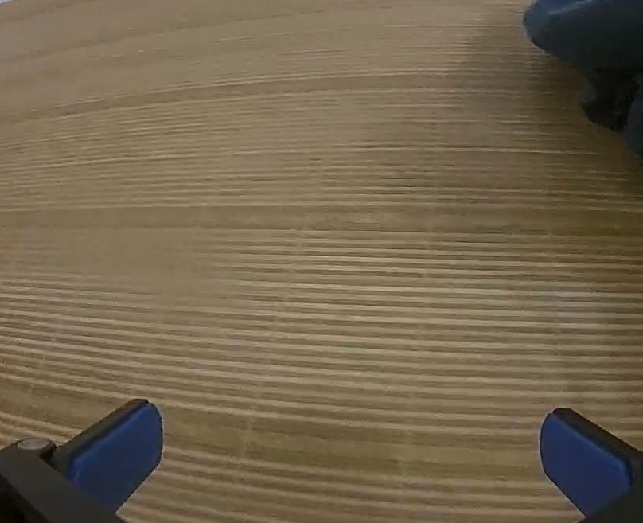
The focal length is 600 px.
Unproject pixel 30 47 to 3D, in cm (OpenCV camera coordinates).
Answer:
(-32.9, -23.9, 58.4)

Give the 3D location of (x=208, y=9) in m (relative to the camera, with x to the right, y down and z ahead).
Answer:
(-0.113, -0.244, 0.537)

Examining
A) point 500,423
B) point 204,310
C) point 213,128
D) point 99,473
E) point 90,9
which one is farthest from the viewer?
point 90,9

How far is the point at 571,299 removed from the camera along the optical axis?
263mm

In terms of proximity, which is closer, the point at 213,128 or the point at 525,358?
the point at 525,358

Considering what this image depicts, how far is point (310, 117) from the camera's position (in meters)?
0.388

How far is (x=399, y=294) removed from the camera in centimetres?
28.5

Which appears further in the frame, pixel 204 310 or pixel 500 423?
pixel 204 310

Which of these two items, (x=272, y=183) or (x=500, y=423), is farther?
(x=272, y=183)

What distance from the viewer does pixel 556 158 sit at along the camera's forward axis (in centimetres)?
32.3

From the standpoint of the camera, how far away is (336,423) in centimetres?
24.8

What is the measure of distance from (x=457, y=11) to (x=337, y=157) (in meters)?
0.202

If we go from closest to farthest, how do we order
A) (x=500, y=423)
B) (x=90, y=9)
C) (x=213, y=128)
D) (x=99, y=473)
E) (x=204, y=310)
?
1. (x=99, y=473)
2. (x=500, y=423)
3. (x=204, y=310)
4. (x=213, y=128)
5. (x=90, y=9)

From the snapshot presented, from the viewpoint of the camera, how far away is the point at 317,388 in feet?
0.852

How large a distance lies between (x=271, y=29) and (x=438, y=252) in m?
0.289

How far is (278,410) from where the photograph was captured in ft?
0.841

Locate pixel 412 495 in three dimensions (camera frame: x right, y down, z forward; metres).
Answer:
(0.035, 0.092, 0.221)

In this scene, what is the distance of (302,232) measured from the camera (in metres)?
0.321

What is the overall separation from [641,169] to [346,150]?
0.580ft

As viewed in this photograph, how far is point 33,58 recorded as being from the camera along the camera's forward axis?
0.562 m

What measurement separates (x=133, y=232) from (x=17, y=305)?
85 mm

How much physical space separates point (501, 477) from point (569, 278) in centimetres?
10.6

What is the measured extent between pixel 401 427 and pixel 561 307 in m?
0.094
